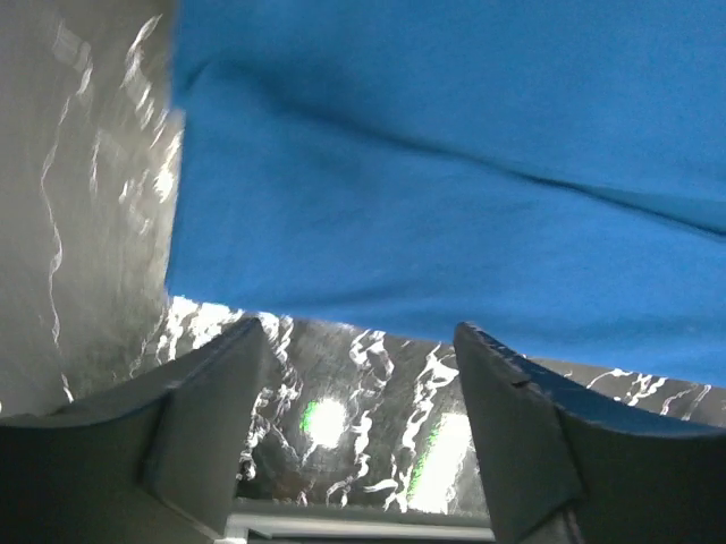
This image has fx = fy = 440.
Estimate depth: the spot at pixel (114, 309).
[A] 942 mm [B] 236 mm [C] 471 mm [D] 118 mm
B
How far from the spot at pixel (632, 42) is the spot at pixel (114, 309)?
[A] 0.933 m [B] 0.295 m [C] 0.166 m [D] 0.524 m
B
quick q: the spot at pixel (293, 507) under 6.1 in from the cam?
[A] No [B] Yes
A
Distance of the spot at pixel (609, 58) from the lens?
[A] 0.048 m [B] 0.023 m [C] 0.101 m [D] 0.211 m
D
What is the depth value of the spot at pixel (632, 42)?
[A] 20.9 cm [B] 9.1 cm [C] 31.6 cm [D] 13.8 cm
A
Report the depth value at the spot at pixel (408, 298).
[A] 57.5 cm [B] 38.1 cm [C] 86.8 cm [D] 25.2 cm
D
